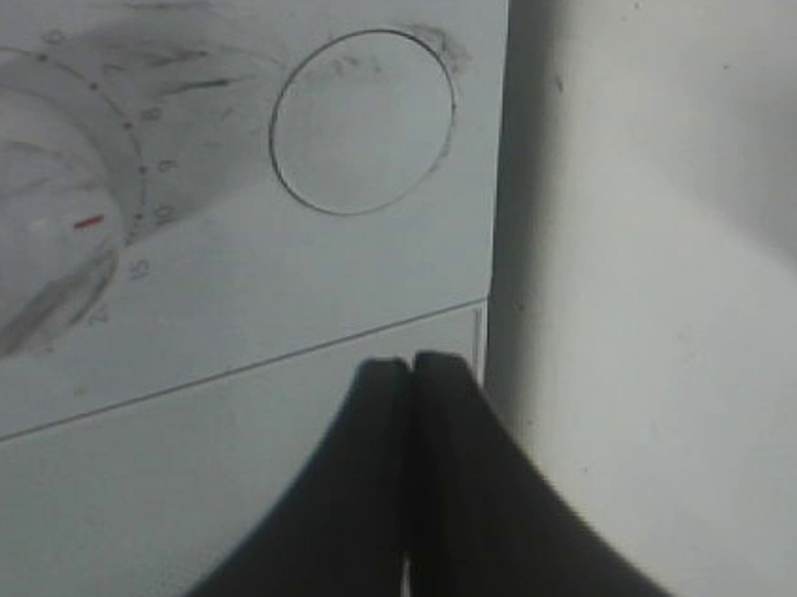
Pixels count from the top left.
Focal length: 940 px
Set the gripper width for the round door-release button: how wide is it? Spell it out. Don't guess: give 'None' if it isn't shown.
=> four centimetres
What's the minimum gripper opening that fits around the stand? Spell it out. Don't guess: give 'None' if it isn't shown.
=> None
